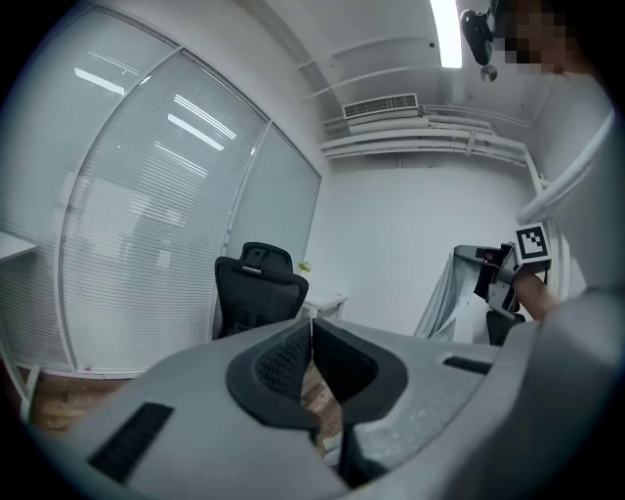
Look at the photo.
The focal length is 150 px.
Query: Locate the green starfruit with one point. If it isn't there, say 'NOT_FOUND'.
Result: NOT_FOUND
Query: Along the viewing direction, how far away is the surface at column 383, row 253?
Result: The depth is 1.76 m.
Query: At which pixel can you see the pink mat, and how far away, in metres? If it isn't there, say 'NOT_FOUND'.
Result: NOT_FOUND
Query: Say the depth of the chair. If it isn't there, say 'NOT_FOUND'.
Result: 0.71 m.
